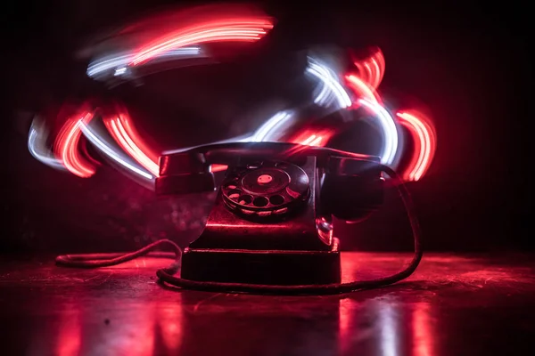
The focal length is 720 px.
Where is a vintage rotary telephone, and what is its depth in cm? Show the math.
Pixel: (270, 217)
Endpoints: (56, 260), (409, 201)
Span in the image = sqrt((409 - 56)^2 + (260 - 201)^2) = 358 px
Physical span ≈ 35.3 cm
Distance from the camera = focal length * physical span / span in the image = 720 * 35.3 / 358 = 71.0 cm
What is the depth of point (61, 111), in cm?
94.0
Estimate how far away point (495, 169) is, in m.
0.97
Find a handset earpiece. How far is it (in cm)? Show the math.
Pixel: (351, 188)
Endpoints: (337, 217), (370, 157)
Span in the image = sqrt((370 - 337)^2 + (217 - 157)^2) = 68 px
Physical span ≈ 7.3 cm
Distance from the camera = focal length * physical span / span in the image = 720 * 7.3 / 68 = 77.3 cm
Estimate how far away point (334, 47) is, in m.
0.95
